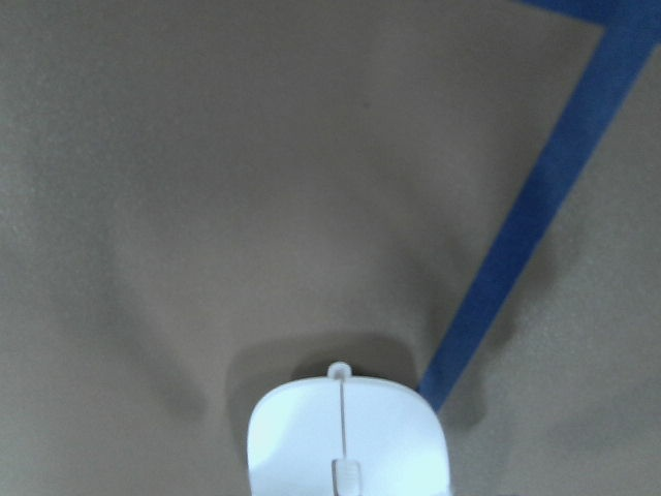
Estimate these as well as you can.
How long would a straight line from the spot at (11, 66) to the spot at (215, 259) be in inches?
2.2 inches
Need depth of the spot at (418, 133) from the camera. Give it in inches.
3.8 inches
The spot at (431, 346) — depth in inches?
5.1 inches
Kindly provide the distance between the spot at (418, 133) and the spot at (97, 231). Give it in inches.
3.0 inches
